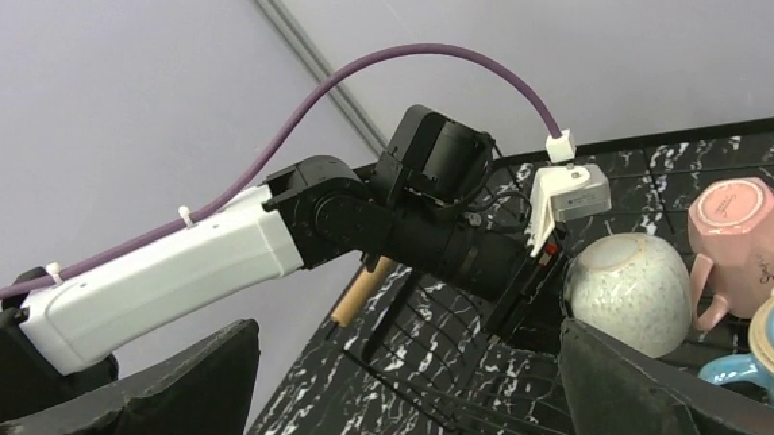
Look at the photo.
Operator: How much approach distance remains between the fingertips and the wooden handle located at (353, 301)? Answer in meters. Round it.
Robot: Approximately 0.24m
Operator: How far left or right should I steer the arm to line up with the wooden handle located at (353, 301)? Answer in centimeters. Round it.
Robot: Left 6cm
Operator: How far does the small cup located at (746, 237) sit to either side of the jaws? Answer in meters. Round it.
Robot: Right 0.26m
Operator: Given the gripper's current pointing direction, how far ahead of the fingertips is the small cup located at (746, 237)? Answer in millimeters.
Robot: Approximately 194mm
